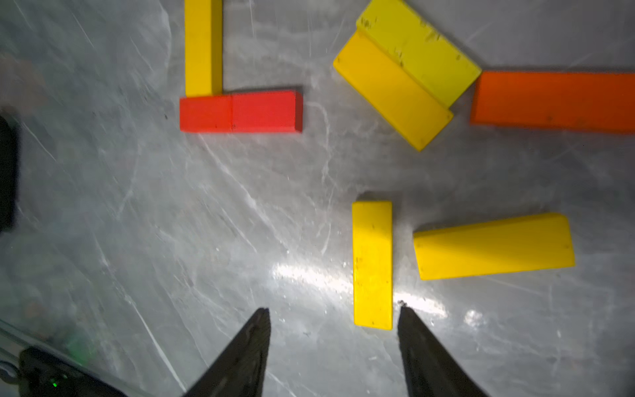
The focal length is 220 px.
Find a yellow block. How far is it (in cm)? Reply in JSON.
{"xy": [528, 243], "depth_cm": 14.0}
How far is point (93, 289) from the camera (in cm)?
28.3
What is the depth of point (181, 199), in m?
0.234
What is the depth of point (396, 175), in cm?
17.3
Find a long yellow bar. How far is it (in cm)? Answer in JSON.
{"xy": [199, 55], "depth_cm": 19.9}
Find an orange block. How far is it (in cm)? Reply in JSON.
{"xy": [543, 100], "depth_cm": 13.4}
